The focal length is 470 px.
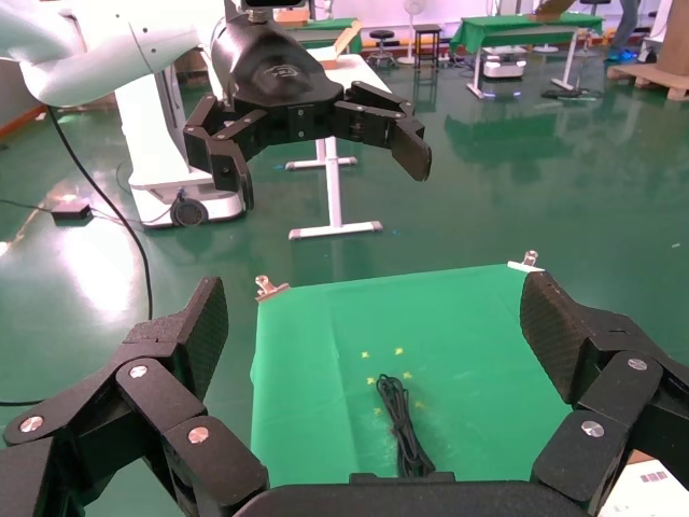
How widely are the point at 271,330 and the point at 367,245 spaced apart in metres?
0.44

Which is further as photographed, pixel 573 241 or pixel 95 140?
pixel 95 140

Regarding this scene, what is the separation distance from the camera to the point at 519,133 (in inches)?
78.86

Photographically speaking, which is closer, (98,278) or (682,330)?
(682,330)

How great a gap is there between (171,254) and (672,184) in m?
1.54

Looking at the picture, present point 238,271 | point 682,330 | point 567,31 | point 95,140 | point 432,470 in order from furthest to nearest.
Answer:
point 567,31 → point 95,140 → point 238,271 → point 682,330 → point 432,470

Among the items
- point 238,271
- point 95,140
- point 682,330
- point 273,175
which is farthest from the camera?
point 95,140

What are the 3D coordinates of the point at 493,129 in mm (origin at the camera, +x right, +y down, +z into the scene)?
(651, -562, 2055)

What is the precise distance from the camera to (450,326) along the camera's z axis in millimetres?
863

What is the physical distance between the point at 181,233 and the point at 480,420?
971 mm

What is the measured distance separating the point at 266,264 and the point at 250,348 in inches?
12.81

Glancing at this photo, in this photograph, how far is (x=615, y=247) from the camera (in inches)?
46.21

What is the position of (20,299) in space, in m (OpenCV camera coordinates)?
(-0.744, 0.096, 1.066)

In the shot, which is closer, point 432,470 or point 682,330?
point 432,470

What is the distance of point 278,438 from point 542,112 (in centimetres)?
211.2

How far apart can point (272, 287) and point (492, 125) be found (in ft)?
4.97

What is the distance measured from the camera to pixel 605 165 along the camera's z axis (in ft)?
5.40

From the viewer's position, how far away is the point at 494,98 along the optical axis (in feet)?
8.22

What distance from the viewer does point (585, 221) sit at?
1294 millimetres

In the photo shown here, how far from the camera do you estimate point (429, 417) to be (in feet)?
2.26

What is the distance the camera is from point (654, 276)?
1057 millimetres

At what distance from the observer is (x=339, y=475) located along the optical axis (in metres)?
0.61

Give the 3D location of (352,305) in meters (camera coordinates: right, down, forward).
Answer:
(0.015, 0.092, 0.923)
